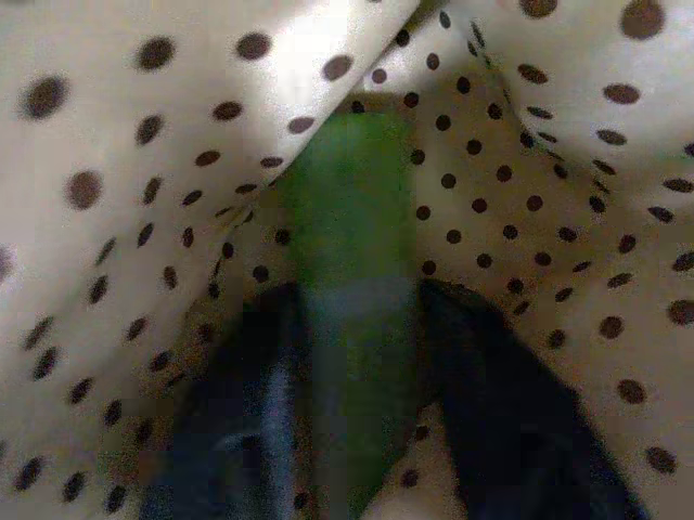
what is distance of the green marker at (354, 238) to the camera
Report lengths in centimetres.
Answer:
8.7 centimetres
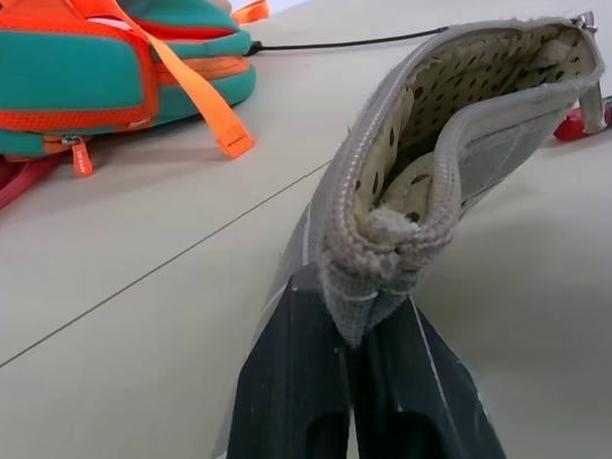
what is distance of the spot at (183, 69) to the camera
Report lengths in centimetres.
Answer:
32.6 centimetres
